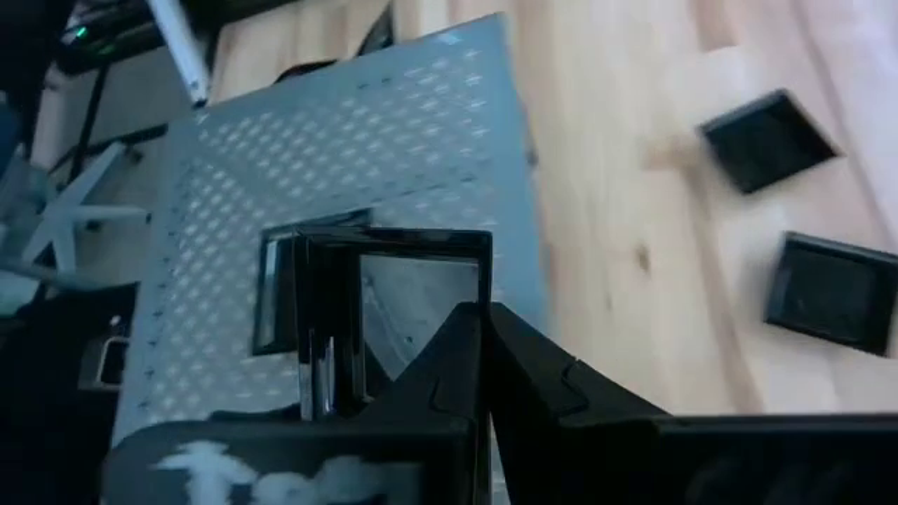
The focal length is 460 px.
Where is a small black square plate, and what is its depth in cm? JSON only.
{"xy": [834, 288], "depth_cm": 27.9}
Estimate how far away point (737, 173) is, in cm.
32.1
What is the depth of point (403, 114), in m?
0.241
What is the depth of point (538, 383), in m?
0.067
